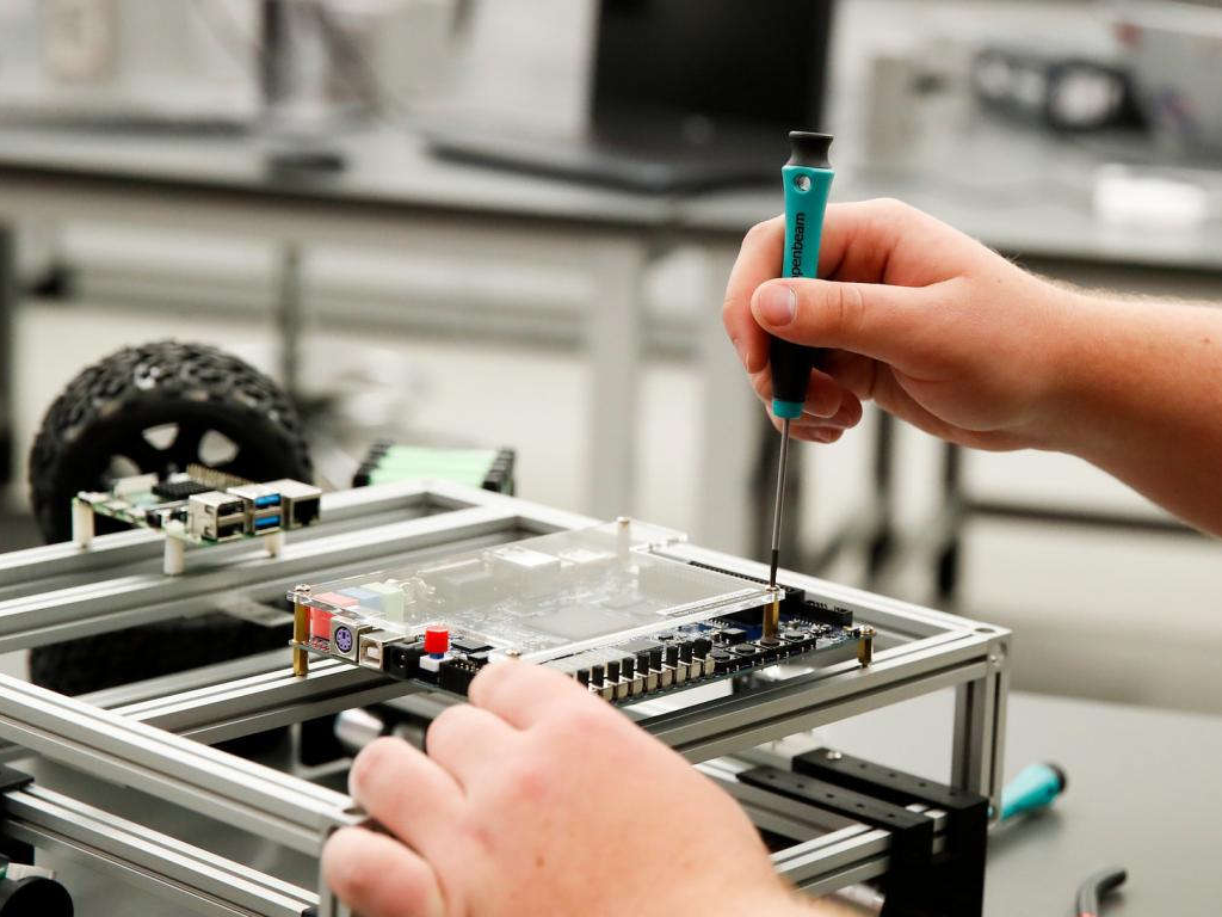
The span of the screwdriver shaft at (x=778, y=503) along its longest direction is 0.06 metres.
The distance between the camera and the screwdriver shaft at (x=778, y=503) comes out to 0.97 metres.
The distance from the electronic component at (x=568, y=619) to the screwdriver shaft at (x=778, y=503) is 0.11 metres.
The actual length of the electronic component at (x=568, y=619) is close to 0.19 metres.
